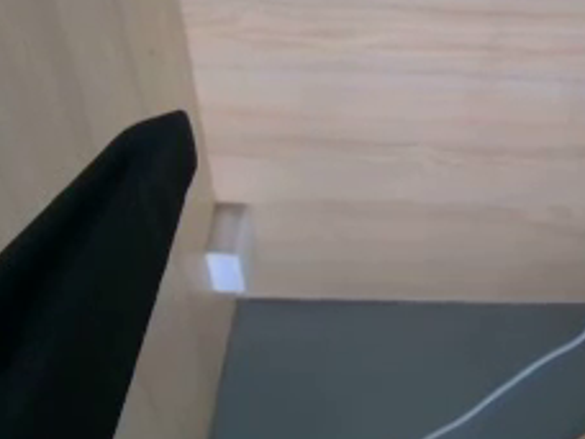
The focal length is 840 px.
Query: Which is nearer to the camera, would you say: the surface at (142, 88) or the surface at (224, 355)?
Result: the surface at (142, 88)
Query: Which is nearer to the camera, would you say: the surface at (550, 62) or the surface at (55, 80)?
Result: the surface at (55, 80)
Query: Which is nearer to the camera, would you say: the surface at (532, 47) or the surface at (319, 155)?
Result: the surface at (532, 47)
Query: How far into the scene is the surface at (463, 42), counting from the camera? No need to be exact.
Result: about 856 mm
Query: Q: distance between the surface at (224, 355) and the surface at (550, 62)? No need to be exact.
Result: about 590 mm
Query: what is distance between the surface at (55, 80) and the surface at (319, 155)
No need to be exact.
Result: about 451 mm
